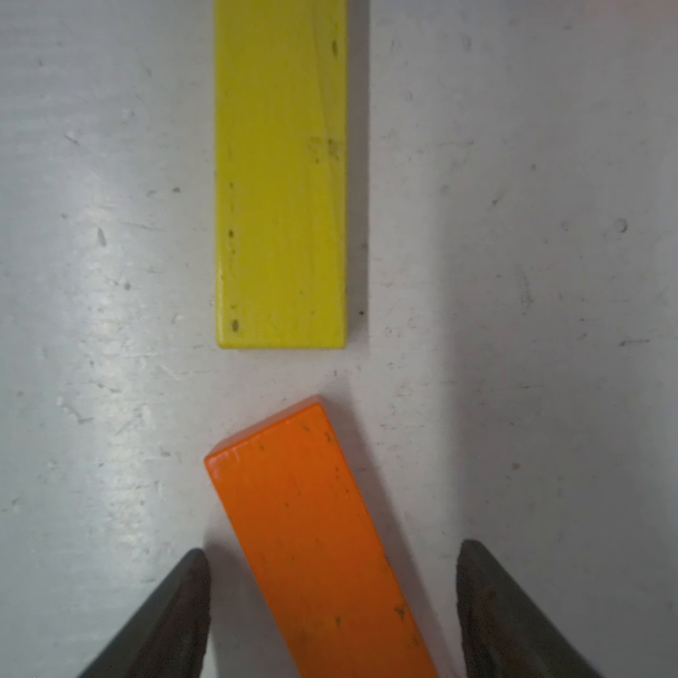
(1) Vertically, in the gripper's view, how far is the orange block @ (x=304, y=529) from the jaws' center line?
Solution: Up: 1.7 cm.
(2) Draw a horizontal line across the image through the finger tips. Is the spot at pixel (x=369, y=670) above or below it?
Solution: Below.
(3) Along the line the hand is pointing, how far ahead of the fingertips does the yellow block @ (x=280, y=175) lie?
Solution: 3.0 cm.
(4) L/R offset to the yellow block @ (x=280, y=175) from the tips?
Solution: Left: 1.0 cm.
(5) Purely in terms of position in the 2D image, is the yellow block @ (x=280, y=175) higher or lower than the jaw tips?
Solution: Higher.
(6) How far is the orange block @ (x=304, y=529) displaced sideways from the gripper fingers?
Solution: Left: 0.5 cm.
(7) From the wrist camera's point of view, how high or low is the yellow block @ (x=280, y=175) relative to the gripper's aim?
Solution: Up: 8.3 cm.
